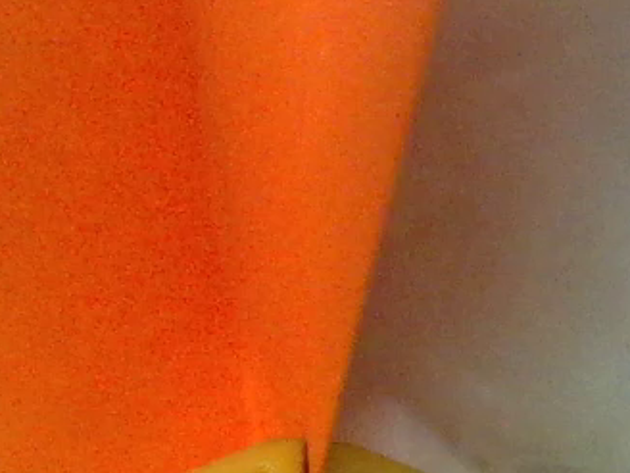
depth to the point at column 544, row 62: 3 in
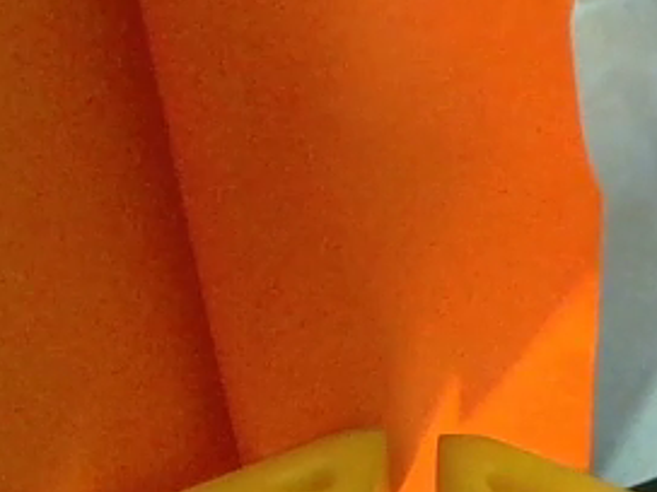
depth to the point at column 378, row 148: 4 in
